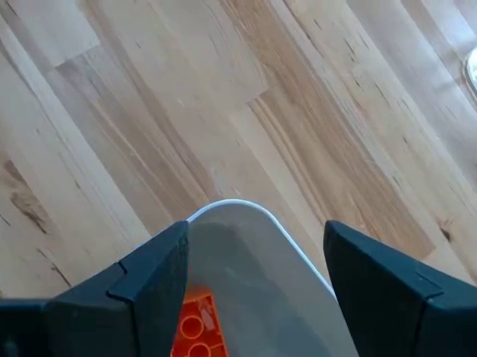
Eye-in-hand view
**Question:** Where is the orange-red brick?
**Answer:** The orange-red brick is inside the pale grey container.

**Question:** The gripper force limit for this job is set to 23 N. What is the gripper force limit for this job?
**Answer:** 23 N

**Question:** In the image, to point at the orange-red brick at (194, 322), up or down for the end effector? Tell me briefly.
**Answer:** The answer is down.

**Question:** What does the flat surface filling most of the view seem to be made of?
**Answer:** It seems to be made of wood, or a wood-look laminate.

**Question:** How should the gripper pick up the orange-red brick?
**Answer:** Grip it gently by opposite sides.

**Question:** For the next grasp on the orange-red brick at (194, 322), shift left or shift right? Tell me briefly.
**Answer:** Left, that's it.

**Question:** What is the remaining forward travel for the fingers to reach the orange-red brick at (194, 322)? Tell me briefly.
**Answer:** Estimated 5cm.

